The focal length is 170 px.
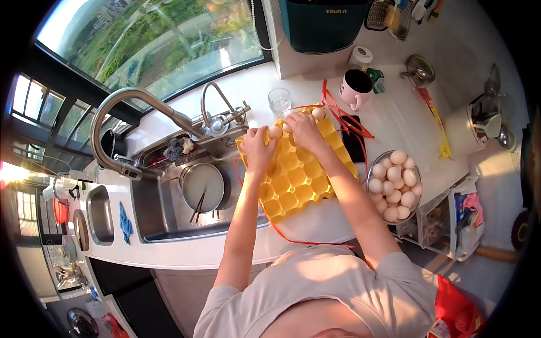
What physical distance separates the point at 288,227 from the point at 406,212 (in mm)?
369

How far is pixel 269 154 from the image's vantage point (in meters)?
0.444

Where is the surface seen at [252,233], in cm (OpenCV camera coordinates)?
(-4.7, 15.8, 40.1)

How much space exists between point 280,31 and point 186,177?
27.27 inches

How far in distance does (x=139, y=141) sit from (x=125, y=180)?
201 millimetres

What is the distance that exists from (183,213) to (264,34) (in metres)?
0.862

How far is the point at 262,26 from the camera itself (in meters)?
0.412

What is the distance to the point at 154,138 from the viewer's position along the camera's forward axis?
714 mm

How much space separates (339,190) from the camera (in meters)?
0.377

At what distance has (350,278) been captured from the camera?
206mm

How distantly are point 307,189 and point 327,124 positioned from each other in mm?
207

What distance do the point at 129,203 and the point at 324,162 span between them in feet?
2.677

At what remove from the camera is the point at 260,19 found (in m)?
0.382

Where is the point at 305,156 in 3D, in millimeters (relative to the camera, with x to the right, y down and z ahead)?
(105, -35, 526)

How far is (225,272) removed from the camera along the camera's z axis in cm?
30.6

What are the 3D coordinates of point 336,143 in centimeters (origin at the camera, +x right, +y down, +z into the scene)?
(19.6, -7.2, 48.8)

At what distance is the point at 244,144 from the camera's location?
468mm

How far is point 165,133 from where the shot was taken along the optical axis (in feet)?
2.408
